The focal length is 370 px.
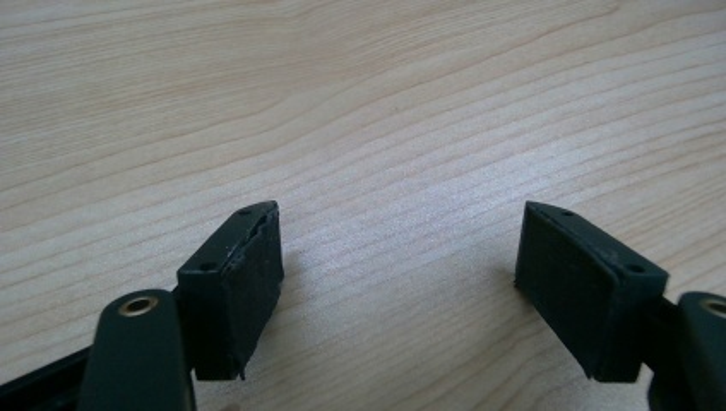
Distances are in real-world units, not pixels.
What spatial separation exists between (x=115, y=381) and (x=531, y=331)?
0.304 ft

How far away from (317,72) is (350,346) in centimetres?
10.4

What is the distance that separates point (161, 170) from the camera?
125 mm

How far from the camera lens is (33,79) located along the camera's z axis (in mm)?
147

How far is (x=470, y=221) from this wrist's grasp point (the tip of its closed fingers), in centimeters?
2.3

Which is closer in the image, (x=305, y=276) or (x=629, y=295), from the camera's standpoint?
(x=629, y=295)

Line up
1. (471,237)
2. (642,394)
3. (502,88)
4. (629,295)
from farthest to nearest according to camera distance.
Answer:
(502,88) → (471,237) → (642,394) → (629,295)

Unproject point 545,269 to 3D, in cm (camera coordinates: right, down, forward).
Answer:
(3.9, 1.4, 7.9)

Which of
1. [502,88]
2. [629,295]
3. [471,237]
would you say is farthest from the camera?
[502,88]

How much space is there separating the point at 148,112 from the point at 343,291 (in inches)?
3.98

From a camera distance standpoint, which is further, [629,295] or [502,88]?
[502,88]

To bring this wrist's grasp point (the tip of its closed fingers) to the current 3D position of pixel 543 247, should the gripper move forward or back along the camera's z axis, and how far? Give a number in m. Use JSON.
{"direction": "back", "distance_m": 0.035}

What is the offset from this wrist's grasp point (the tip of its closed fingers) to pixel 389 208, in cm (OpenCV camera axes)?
(-0.1, -0.7, 0.4)

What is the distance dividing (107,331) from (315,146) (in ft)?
0.285

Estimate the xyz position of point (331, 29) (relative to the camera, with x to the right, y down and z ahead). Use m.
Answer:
(-0.014, -0.077, 0.161)

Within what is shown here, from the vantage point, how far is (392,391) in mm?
91

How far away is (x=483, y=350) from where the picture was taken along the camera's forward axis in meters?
0.096

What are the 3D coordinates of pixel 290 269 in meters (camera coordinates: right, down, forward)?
(-0.021, 0.018, 0.107)

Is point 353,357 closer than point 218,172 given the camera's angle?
Yes

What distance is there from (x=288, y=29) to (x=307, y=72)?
29mm

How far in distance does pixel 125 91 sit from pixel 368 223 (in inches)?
4.34

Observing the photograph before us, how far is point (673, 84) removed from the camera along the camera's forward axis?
14.4cm

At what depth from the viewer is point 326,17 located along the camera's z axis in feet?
0.543

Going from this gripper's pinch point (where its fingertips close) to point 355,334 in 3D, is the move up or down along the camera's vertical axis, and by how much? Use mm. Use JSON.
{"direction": "down", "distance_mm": 27}

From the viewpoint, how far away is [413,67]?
149mm

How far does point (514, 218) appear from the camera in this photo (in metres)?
0.115

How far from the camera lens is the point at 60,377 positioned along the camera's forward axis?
0.188 ft
